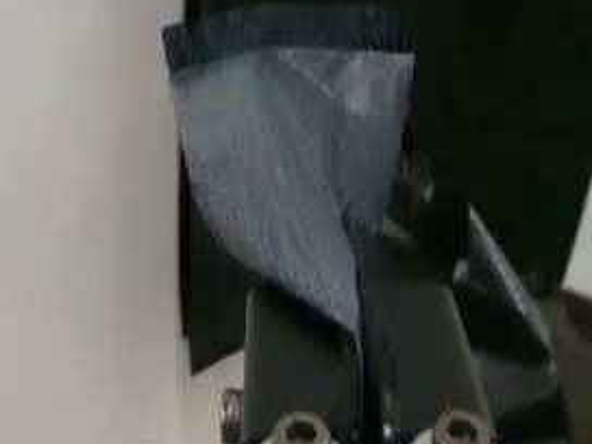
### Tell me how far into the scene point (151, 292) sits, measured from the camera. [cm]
47.9 cm

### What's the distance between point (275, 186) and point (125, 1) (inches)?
12.0 in

